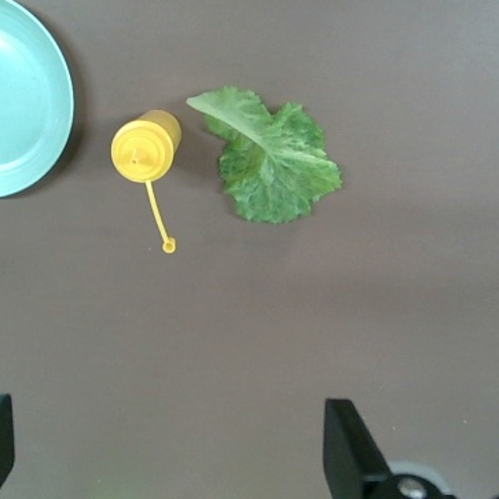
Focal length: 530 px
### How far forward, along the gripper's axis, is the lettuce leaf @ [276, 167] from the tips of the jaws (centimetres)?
~37.5 cm

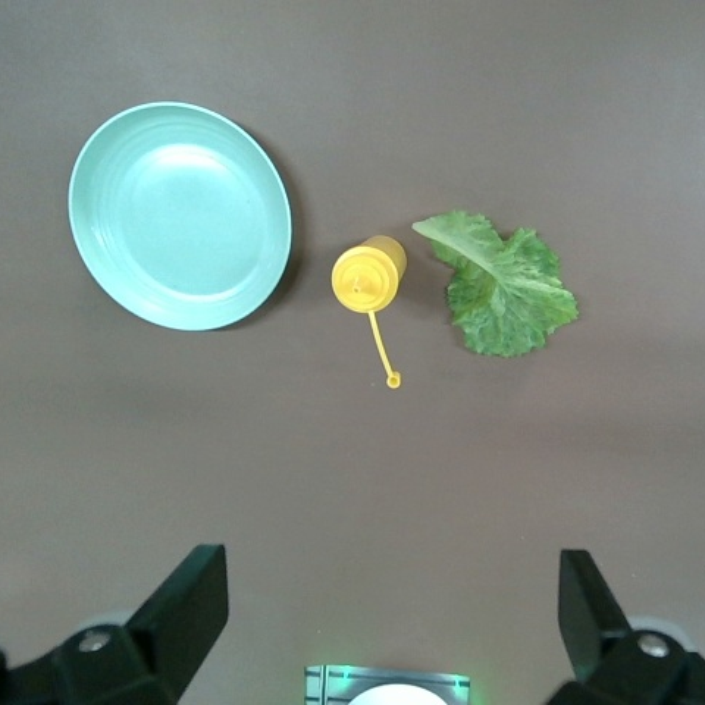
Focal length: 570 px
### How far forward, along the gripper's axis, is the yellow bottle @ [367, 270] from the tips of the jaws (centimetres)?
~24.0 cm

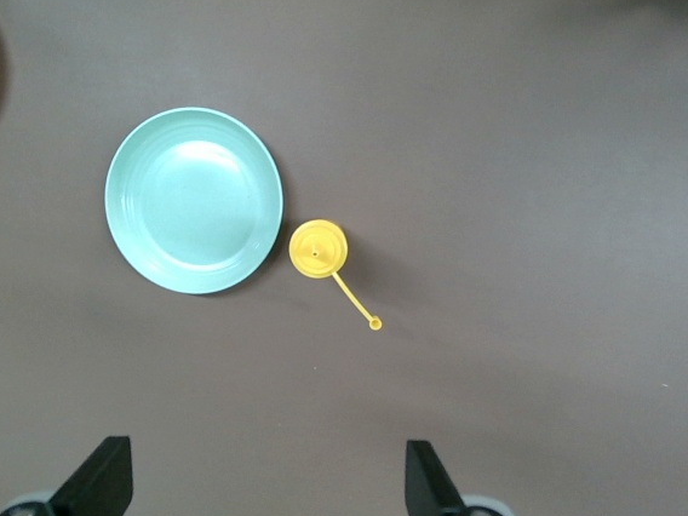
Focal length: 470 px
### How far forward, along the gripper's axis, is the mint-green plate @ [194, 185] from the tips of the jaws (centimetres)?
~38.0 cm

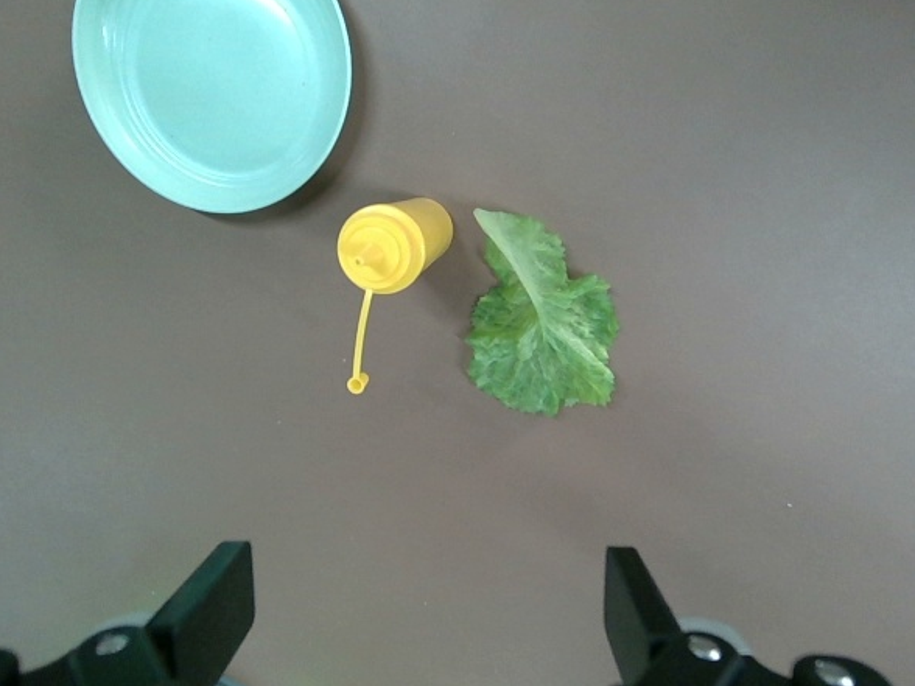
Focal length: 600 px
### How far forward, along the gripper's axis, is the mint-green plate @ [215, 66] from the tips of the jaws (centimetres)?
~29.7 cm

